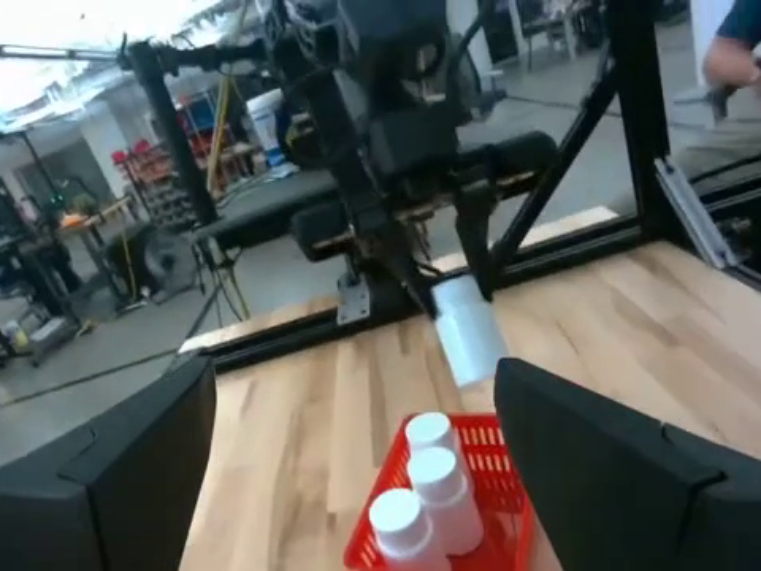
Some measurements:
What translation of the gripper, in its own frame, lands the fingertips on the white cap @ (x=438, y=478)?
[a] 3.0 inches to the left / 7.2 inches down / 7.4 inches forward [b] 3.0 inches to the right / 7.2 inches up / 7.4 inches forward [c] 3.0 inches to the right / 7.2 inches down / 7.4 inches forward [d] 3.0 inches to the left / 7.2 inches up / 7.4 inches forward
[c]

